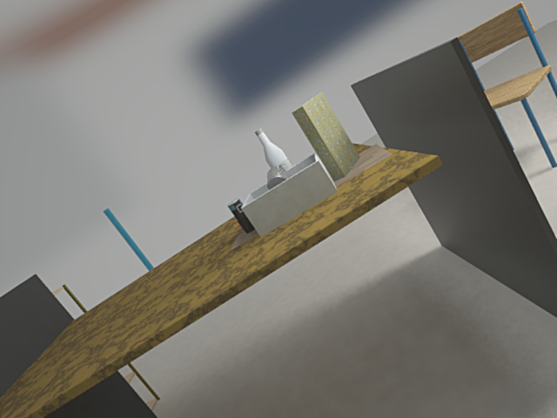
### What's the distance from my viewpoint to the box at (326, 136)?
About 138 cm.

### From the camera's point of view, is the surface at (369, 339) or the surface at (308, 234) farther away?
The surface at (369, 339).

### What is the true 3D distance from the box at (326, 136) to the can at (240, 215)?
About 43 cm.

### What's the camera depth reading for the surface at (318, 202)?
About 129 cm.

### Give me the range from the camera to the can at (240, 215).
About 146 cm.

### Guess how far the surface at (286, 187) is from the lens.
About 128 cm.

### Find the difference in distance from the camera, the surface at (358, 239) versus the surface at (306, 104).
About 151 cm.

